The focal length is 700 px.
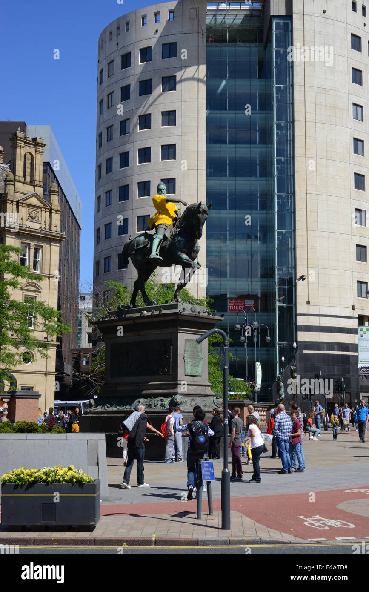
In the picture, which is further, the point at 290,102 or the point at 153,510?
the point at 290,102

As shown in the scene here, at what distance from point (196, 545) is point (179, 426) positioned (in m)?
10.9

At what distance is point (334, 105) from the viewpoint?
75.4 metres

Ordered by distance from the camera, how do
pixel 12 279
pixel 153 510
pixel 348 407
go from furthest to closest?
pixel 348 407 > pixel 12 279 > pixel 153 510

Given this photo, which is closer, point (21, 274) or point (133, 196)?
point (21, 274)

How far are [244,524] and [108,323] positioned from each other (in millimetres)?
15390

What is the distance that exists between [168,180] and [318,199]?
16181mm

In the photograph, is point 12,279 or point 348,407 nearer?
point 12,279

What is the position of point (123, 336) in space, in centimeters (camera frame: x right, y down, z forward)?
(-227, 152, 2603)

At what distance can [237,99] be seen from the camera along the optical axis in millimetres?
78250

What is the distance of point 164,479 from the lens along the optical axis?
18.0 m

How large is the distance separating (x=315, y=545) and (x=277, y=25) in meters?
74.2

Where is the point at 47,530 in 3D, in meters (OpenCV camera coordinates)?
(-2.30, 3.93, 11.69)

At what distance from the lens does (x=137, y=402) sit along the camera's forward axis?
78.6 feet

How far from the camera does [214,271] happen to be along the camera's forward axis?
75.6 metres

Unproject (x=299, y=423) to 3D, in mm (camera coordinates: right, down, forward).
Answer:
(3403, 3775, 20656)

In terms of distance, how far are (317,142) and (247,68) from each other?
42.1 feet

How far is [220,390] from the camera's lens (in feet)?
182

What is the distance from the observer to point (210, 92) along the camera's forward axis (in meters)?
78.4

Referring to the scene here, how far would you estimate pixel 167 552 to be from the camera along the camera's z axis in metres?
10.2

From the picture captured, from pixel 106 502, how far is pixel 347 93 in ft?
230
